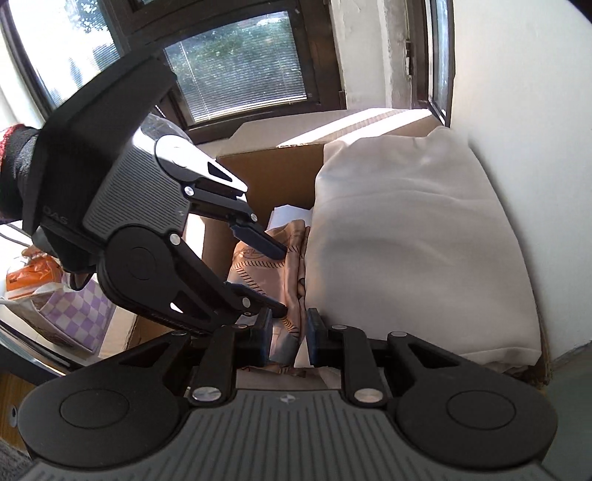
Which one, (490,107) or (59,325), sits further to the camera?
(59,325)

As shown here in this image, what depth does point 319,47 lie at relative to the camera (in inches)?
29.28

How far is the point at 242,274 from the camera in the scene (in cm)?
26.2

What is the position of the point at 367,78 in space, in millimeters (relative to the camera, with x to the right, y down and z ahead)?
(250, -540, 740)

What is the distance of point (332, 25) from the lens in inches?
25.78

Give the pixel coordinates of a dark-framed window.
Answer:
(237, 74)

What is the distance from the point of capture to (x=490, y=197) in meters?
0.205

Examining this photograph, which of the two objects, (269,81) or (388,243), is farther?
(269,81)

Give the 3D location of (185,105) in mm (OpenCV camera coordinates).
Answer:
(-463, -628, 1047)

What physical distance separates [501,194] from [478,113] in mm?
106

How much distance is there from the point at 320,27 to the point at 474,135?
720 millimetres

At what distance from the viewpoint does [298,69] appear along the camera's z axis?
862 mm

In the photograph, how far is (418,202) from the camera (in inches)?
8.44

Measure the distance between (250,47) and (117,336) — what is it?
39.52 inches

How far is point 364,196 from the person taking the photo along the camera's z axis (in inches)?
9.38

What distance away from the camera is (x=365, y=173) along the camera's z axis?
267 mm

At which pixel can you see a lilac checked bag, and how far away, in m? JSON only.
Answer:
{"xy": [74, 315], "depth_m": 0.489}

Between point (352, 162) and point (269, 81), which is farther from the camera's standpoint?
point (269, 81)

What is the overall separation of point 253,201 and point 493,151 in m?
0.336
